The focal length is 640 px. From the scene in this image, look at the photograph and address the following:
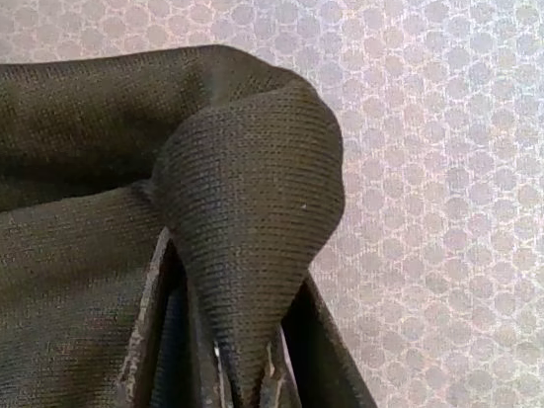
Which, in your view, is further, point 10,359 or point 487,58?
point 487,58

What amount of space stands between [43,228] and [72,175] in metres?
0.016

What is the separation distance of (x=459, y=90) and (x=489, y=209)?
36 millimetres

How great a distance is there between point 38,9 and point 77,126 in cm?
6.2

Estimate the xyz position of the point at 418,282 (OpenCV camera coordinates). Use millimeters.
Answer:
(39, 22, 184)

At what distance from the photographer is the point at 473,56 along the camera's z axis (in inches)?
7.92

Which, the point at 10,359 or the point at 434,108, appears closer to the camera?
the point at 10,359

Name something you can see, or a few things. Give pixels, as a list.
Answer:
- garment (250, 194)

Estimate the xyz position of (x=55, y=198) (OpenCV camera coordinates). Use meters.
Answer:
(-0.055, -0.002, 0.156)

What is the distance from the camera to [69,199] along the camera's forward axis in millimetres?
150

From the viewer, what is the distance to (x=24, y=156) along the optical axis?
146mm

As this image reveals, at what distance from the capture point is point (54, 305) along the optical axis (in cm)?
14.8

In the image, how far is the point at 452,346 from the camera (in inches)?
7.20

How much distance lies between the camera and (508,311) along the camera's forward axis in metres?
0.186

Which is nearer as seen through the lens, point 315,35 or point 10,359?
point 10,359

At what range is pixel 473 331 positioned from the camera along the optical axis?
184 millimetres

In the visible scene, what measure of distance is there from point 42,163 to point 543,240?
0.138 meters

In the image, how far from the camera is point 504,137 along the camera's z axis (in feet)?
0.648
